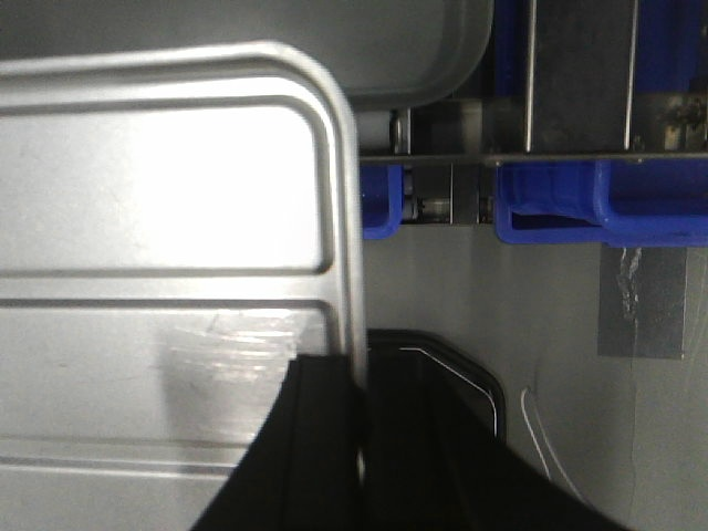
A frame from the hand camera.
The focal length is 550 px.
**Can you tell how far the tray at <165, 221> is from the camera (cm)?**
12.9 centimeters.

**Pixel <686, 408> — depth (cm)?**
88.5 centimeters.

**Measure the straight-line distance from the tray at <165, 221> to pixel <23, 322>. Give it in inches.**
1.9 inches.

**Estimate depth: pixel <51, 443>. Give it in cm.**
14.9 centimeters.

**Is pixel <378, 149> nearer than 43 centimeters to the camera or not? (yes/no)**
Yes.

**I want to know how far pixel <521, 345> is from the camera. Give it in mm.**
1004 millimeters.

